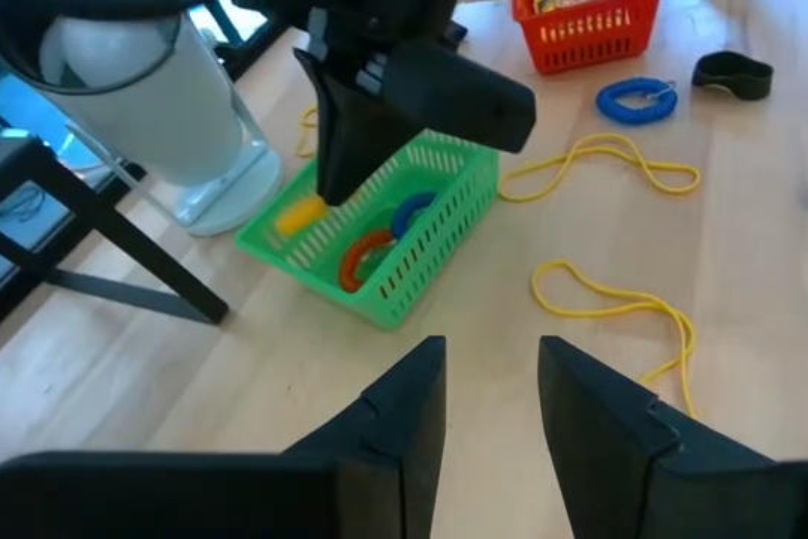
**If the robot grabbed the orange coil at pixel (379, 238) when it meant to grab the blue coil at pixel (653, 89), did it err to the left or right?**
left

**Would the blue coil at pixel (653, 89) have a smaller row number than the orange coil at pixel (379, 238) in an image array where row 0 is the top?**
yes

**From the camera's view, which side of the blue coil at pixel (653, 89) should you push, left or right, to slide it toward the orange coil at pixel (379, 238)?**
right

